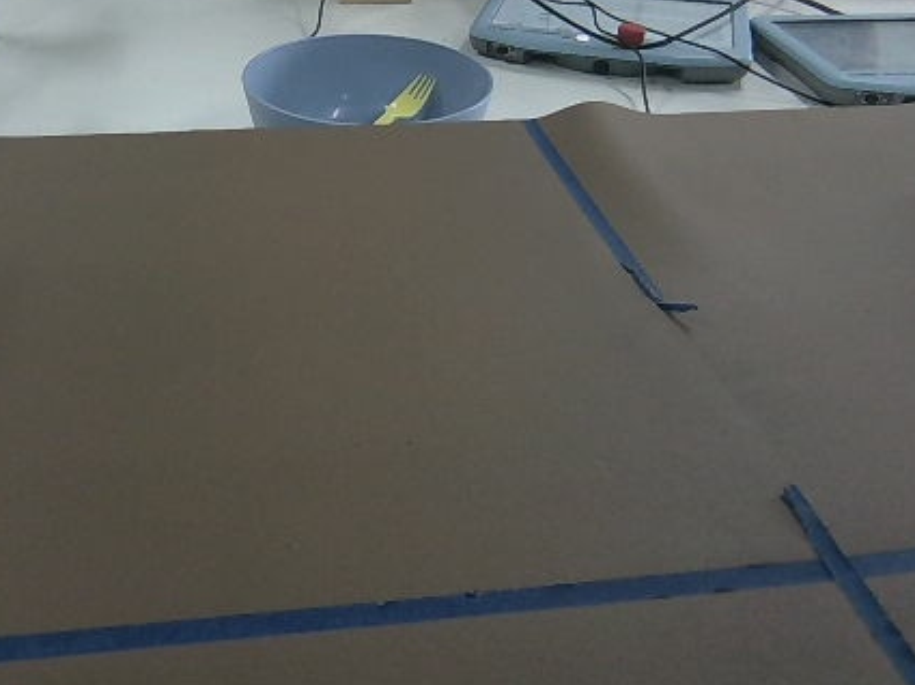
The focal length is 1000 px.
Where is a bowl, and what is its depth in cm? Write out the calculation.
Location: (317, 80)
Endpoints: (244, 82), (489, 75)
Size in pixels = sqrt((489 - 244)**2 + (82 - 75)**2) = 245 px
True size ~ 19.4 cm
Distance from the camera = focal length * true size / size in pixels = 1000 * 19.4 / 245 = 79.2 cm
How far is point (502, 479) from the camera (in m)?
0.394
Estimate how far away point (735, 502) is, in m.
0.386
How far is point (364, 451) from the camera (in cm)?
40.7
